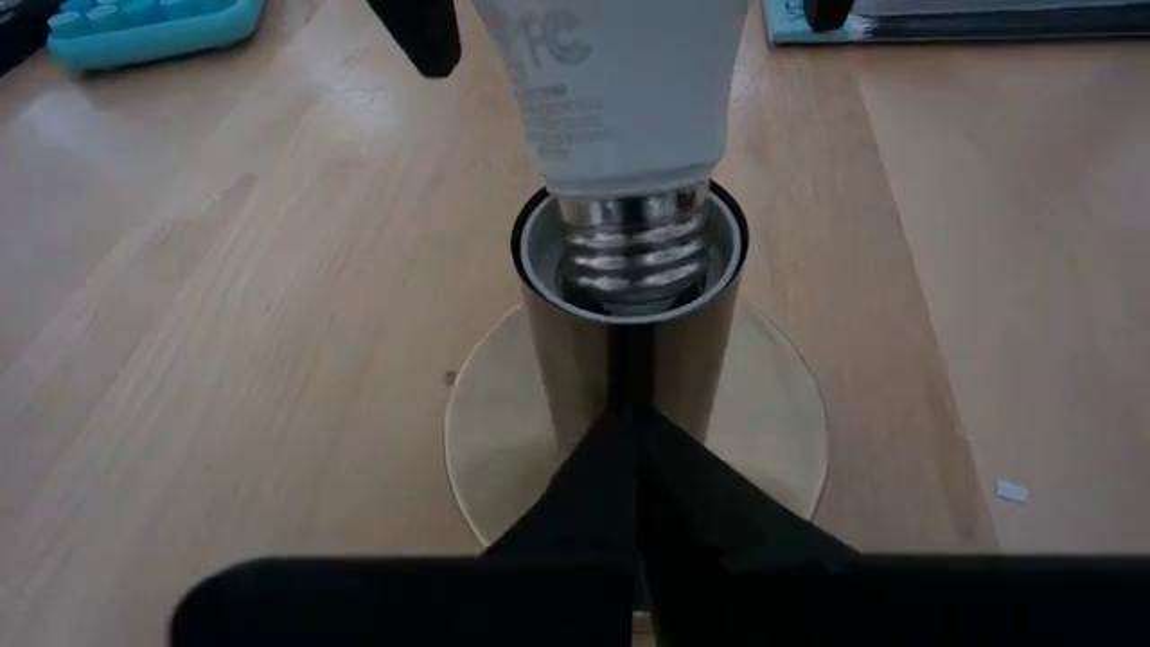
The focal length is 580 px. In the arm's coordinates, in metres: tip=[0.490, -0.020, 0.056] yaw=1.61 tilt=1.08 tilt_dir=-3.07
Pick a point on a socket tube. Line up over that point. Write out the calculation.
Socket tube: pixel (629, 387)
Spot straight below the gripper: (633, 429)
Error right in the picture ≈ -0.001 m
Error up in the picture ≈ 0.000 m
Picture right, in the arm's axes = (cos(yaw), sin(yaw)) = (cos(1.61), sin(1.61)) = (-0.039, 0.999)
Picture up, in the arm's axes = (-sin(yaw), cos(yaw)) = (-0.999, -0.039)
Move = error right × picture right + error up × picture up = -0.001 × (-0.039, 0.999) + 0.000 × (-0.999, -0.039) = (0.000, -0.001) m
Target = tip + move = (0.490, -0.020) + (0.000, -0.001) = (0.490, -0.021) m
Distance to move = √(0.000² + (-0.001)²) = 0.001 m
Lined up already (within 0.02 m)? 0.001 < 0.02, so yes
